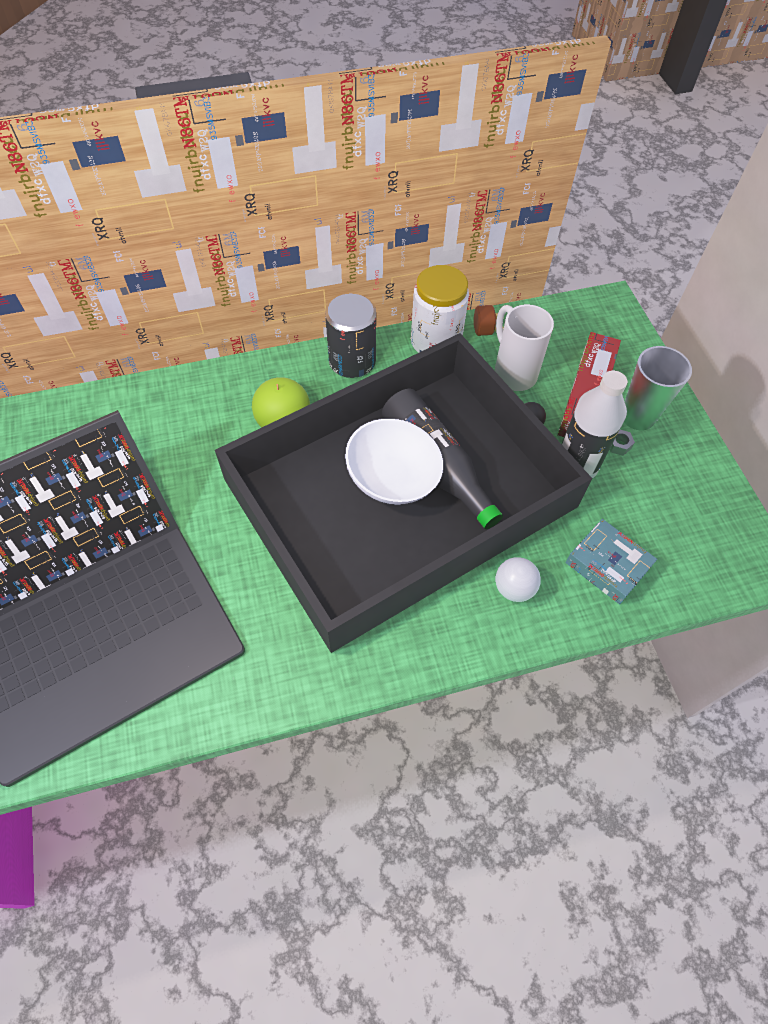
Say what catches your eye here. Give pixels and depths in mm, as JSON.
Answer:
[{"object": "charger", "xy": [485, 320], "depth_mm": 1125}, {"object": "nut", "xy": [626, 440], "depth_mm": 1052}]

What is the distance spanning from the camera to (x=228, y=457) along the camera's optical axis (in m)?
0.946

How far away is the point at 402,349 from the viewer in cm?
114.4

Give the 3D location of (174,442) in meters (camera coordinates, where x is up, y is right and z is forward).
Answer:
(0.102, -0.306, 1.048)

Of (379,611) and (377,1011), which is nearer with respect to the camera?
(379,611)

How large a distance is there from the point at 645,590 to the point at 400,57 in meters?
2.888

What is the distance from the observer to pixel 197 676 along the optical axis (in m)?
0.865

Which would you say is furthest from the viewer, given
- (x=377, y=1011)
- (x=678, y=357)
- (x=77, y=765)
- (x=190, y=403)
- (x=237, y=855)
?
(x=237, y=855)

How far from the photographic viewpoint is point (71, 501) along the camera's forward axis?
87.1 centimetres

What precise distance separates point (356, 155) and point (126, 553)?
0.749 m

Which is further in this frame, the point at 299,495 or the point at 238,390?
the point at 238,390

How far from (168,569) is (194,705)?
182mm

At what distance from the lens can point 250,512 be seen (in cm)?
93.1

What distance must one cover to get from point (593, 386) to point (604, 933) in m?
1.108

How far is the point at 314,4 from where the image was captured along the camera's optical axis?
3.202m

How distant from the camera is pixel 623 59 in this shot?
286.9 centimetres

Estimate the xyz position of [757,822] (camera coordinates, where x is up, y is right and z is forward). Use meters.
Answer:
(-0.670, 0.806, 1.547)

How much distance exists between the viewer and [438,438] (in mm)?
981
